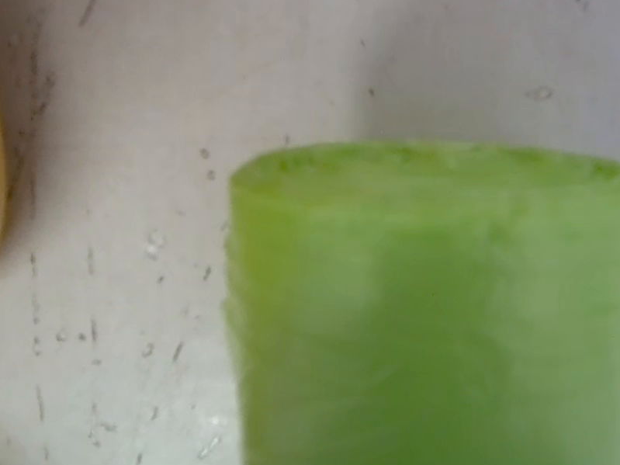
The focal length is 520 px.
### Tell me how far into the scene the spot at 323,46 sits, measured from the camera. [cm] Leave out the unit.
8.9

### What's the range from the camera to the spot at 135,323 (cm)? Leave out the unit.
11.4

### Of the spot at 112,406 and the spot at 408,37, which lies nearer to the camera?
spot at 408,37

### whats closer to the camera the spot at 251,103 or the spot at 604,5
spot at 604,5

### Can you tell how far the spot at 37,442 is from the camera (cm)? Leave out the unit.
12.8

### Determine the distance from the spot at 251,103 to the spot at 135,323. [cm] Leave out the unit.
4.7

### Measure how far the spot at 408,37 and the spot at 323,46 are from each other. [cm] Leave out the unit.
1.5

